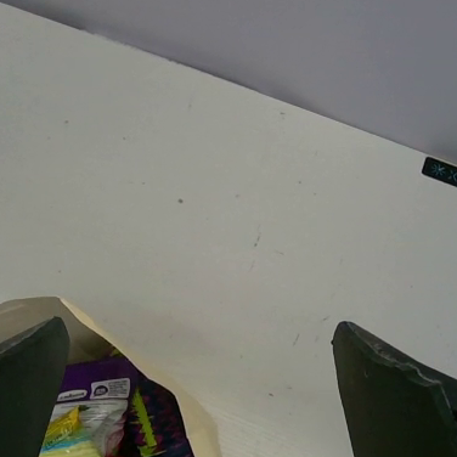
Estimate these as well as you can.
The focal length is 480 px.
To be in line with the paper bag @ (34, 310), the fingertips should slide 10.1 cm left.
